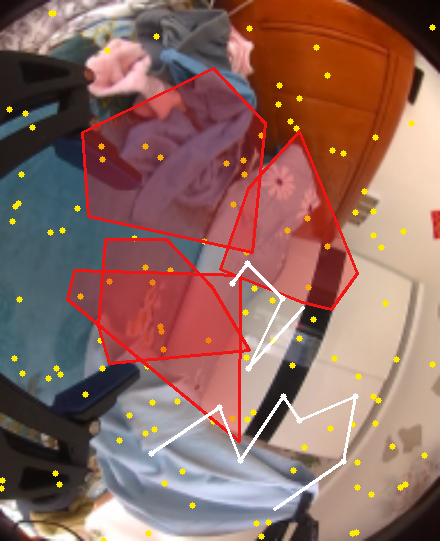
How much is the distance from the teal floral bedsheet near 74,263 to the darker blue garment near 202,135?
32.4 cm
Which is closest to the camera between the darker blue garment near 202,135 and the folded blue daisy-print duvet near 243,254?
the darker blue garment
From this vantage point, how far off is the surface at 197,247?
68.6 cm
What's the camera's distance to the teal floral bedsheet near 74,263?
28.5 cm
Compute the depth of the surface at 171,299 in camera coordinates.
63.5 cm
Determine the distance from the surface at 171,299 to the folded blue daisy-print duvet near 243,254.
45.7 cm
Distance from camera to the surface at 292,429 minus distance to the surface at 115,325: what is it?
107.6 cm
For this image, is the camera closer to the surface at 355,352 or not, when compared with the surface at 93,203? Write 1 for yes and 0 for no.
0
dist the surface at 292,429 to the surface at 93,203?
234.2 cm
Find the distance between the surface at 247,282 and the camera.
129.2 cm
